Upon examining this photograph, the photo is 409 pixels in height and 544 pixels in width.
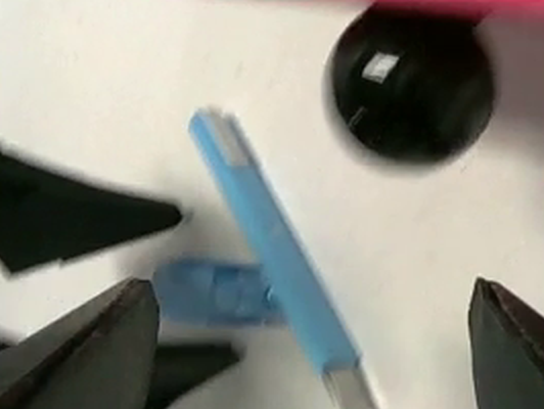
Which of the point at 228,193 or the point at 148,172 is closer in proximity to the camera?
the point at 228,193

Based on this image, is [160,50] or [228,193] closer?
[228,193]

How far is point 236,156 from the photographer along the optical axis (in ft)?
1.04

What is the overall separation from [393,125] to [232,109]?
0.675 ft

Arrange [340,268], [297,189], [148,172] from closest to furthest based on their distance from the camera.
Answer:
[340,268] < [297,189] < [148,172]

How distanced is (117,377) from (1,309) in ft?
1.41

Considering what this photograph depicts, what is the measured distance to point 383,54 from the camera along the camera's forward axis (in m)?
0.13

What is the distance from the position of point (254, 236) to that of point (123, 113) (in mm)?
150

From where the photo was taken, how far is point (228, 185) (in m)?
0.31

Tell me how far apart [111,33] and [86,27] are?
1.25 inches

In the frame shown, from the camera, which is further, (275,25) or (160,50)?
(160,50)

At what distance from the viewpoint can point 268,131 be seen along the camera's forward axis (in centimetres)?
31.4

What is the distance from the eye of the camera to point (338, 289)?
0.902 feet

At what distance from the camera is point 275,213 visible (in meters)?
0.30

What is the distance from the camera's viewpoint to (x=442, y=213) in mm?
240

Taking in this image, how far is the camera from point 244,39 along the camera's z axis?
13.10 inches

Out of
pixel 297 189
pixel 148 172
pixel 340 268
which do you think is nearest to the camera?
pixel 340 268

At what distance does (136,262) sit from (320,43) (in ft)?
0.50

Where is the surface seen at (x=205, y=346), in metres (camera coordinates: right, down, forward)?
(-0.024, 0.054, 0.305)

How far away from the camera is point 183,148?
0.36 metres

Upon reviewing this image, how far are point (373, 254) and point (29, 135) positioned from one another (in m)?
0.32

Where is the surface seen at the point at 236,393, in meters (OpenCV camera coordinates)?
(-0.014, 0.074, 0.317)

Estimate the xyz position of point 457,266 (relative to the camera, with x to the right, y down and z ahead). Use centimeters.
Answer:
(5.5, 1.8, 23.4)
